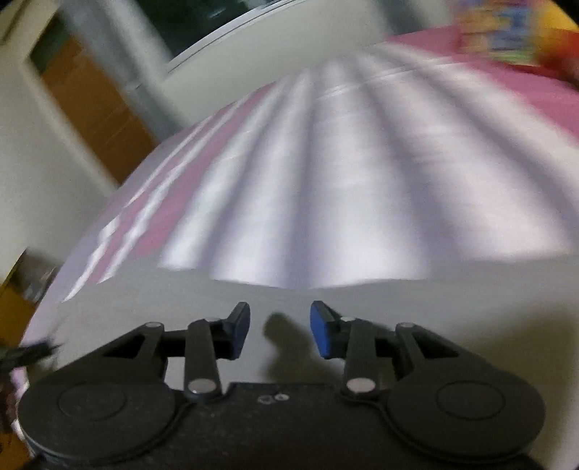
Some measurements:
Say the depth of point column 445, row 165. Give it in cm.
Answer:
Its depth is about 18 cm.
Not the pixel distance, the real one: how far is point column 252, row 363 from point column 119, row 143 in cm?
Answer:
Just about 253 cm.
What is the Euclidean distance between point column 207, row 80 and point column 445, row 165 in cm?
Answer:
Estimated: 194 cm.
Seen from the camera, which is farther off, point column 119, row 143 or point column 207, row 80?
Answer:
Point column 119, row 143, I'd say.
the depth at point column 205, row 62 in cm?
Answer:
It's about 152 cm away.
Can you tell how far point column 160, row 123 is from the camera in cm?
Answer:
It's about 172 cm away.
